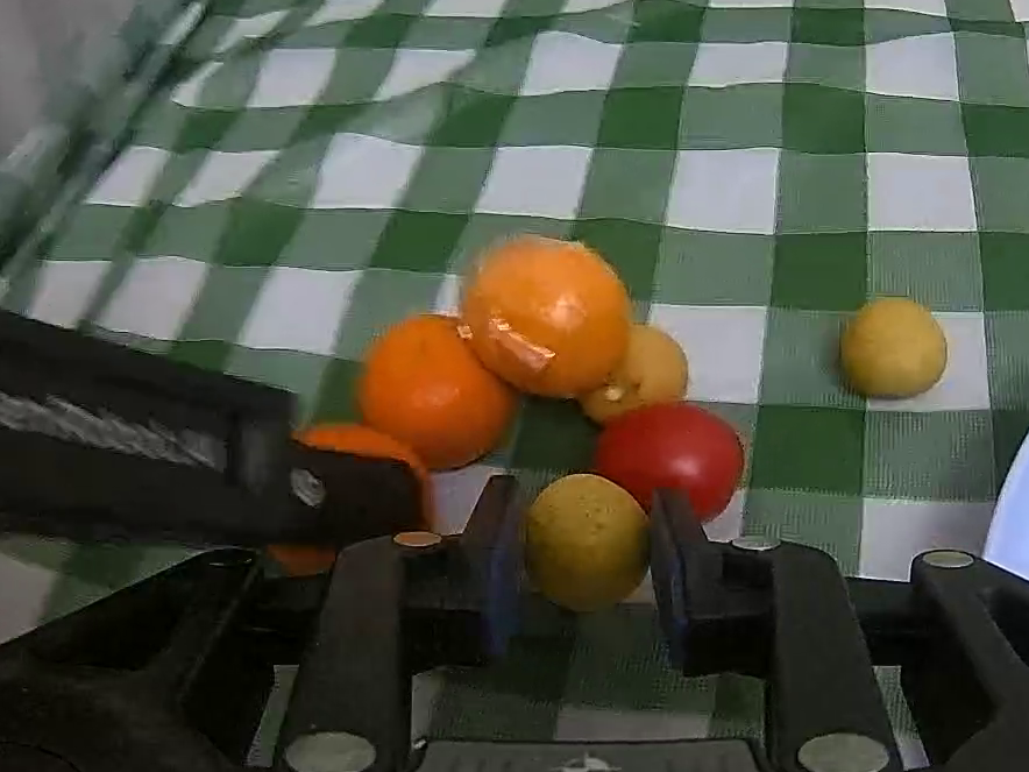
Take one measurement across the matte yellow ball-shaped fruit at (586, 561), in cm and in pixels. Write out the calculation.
Physical size ≈ 2.3 cm
Edge pixels: (586, 474), (586, 611)
Size in the image = 611 - 474 = 137 px
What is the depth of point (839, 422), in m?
0.219
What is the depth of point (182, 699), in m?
0.061
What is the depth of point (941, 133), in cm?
26.9
